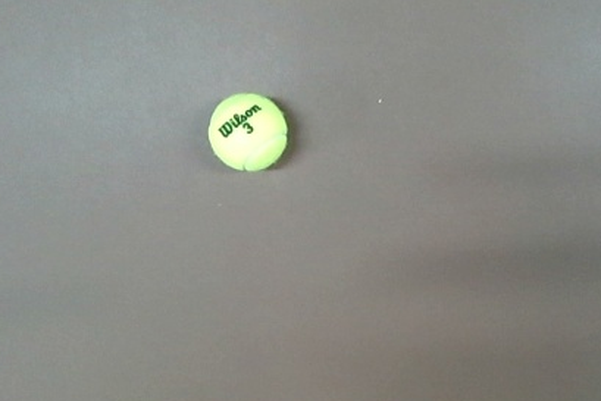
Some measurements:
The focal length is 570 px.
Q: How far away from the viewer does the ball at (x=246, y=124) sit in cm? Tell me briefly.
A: Maybe 47.9 cm.
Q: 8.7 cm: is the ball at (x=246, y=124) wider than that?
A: No
